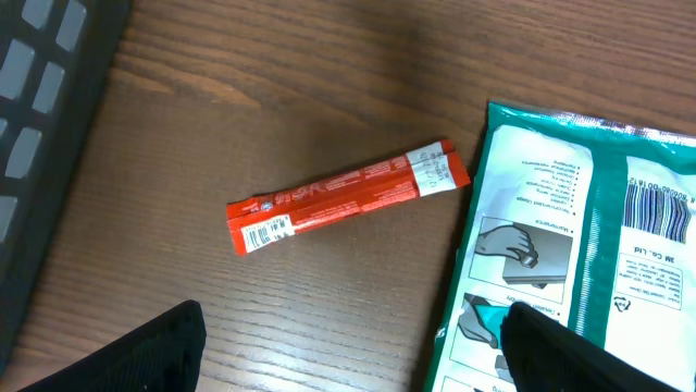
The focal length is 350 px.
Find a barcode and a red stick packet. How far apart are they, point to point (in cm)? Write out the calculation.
Barcode: pixel (656, 212), depth ≈ 20.3 cm
Red stick packet: pixel (276, 216), depth ≈ 22.5 cm
Gap in the image plane ≈ 22.4 cm
Depth gap = 22.5 − 20.3 = 2.2 cm
Straight-line distance = √(gap in the image plane² + depth gap²) = √(22.4² + 2.2²) = 22.5 cm
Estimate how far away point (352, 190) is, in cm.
22.6
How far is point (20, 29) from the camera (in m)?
0.16
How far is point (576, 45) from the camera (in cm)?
25.1
